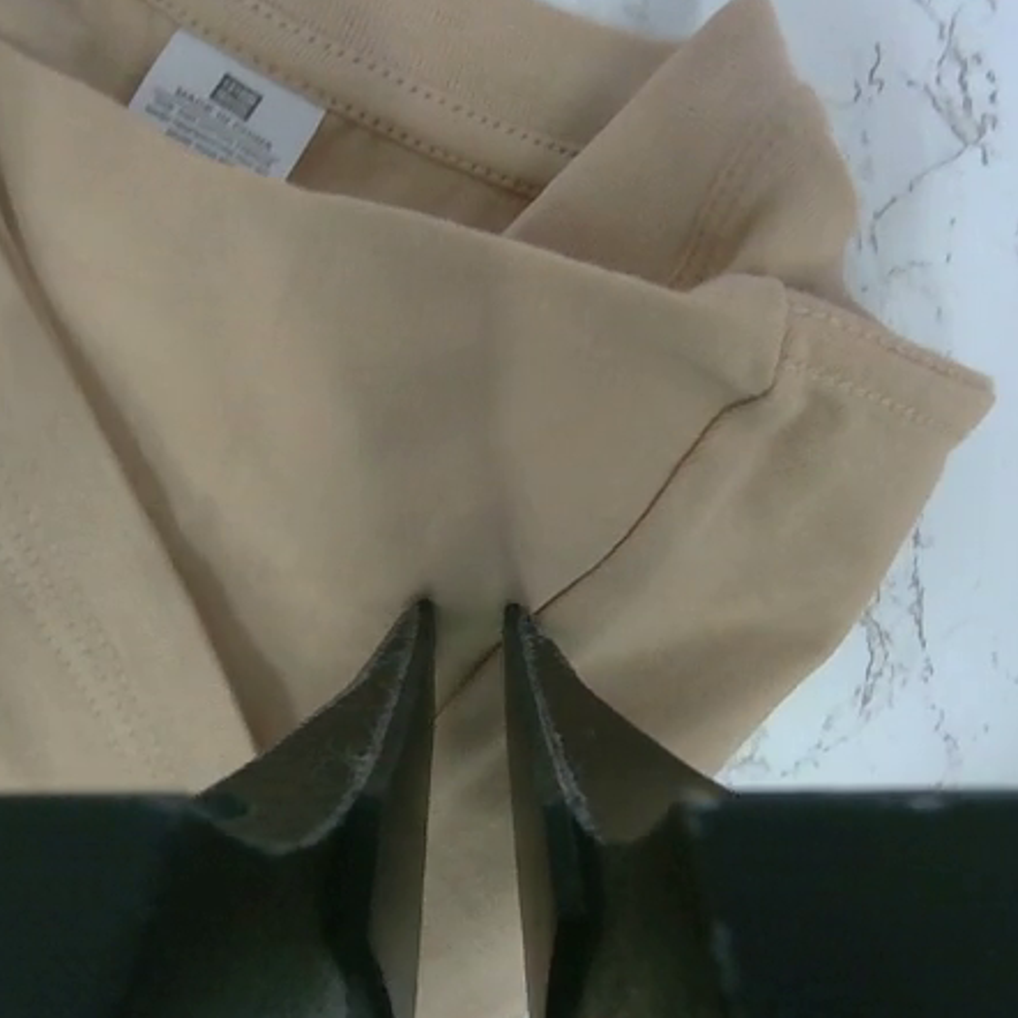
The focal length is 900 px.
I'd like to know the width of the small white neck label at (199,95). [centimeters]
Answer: Around 1.5 centimeters across.
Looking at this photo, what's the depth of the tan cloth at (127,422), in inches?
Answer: Looks like 5.7 inches.
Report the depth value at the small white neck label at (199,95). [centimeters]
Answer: That's 13.8 centimeters.
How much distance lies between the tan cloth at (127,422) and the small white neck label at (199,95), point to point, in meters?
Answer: I get 0.052 meters.
